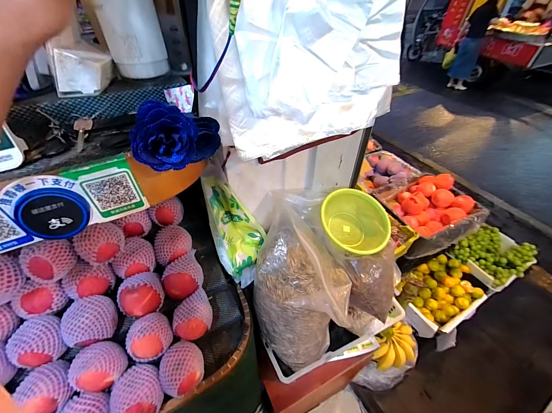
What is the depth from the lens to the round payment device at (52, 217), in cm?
35.1
